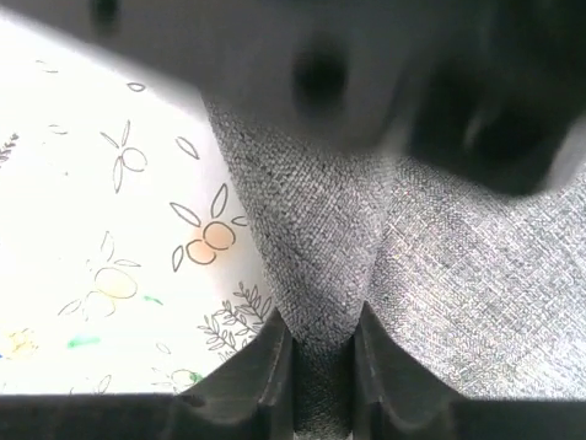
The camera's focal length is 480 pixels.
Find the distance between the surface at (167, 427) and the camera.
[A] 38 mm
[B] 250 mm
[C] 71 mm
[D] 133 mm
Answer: A
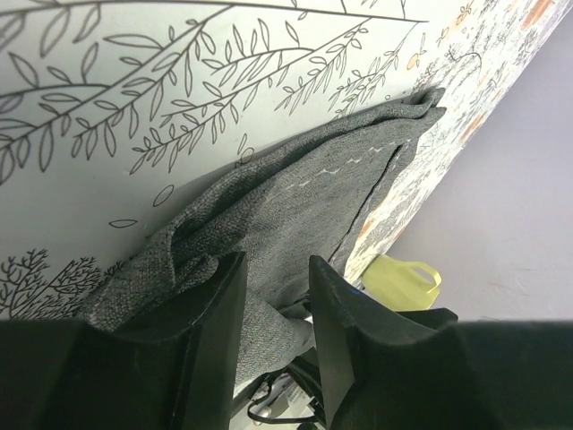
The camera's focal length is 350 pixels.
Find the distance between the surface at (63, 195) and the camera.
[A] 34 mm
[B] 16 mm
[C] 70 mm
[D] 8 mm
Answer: C
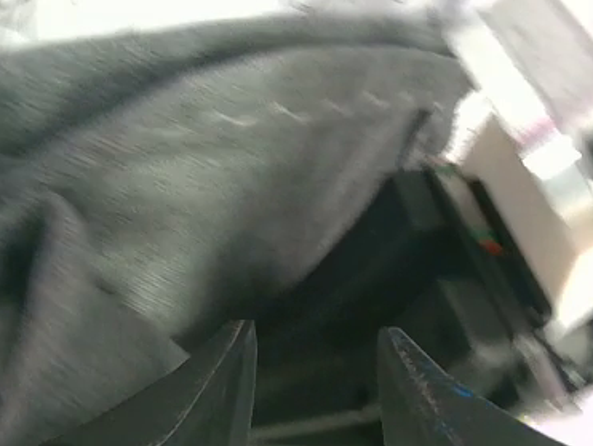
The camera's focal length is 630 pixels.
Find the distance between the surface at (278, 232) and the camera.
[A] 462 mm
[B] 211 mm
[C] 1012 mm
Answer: B
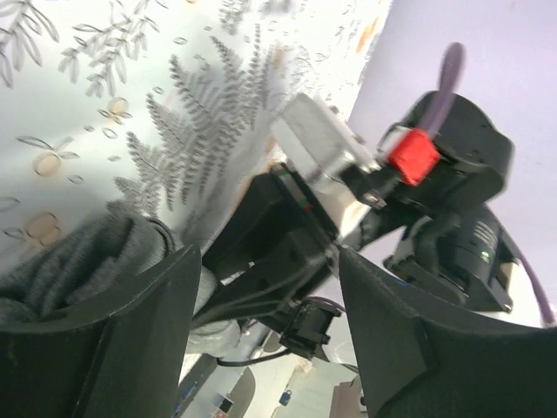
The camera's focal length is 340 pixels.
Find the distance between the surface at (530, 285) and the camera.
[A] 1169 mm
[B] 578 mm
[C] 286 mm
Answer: C
